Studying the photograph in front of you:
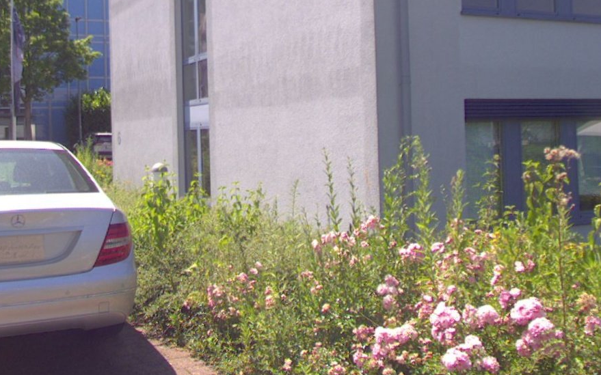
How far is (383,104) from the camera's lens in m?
9.65

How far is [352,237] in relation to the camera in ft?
33.8

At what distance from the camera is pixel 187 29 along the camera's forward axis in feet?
52.9

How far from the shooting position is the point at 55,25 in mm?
30889

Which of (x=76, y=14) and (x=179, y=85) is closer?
(x=179, y=85)

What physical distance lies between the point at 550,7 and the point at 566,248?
149 inches

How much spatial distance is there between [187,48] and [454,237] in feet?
27.9

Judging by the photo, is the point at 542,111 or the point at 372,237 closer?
the point at 372,237

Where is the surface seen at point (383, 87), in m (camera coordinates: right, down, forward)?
(1.12, -1.35, 9.64)

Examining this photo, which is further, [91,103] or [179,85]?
[91,103]

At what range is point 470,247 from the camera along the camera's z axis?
1056 cm

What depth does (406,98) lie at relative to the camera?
9.67 meters

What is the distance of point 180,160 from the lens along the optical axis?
16171 mm

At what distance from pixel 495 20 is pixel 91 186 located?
7970 millimetres

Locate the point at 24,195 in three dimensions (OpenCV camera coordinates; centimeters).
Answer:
(-174, 6, 412)

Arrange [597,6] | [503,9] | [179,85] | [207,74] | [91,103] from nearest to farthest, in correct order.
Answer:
[503,9] → [597,6] → [207,74] → [179,85] → [91,103]

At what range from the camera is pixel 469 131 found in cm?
1059

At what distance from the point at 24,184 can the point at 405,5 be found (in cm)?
670

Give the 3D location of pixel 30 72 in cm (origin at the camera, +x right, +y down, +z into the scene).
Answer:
(-1306, -537, 3129)

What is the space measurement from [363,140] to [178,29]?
7.72 metres

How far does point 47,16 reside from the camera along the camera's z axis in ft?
106

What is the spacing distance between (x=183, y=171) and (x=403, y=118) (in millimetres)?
7677

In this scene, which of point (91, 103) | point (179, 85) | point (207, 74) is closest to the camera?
point (207, 74)
